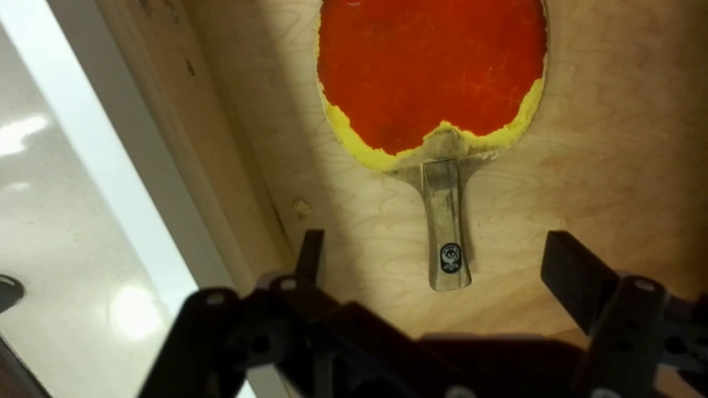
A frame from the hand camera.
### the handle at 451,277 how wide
2.4 cm.

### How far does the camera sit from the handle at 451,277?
30.6 cm.

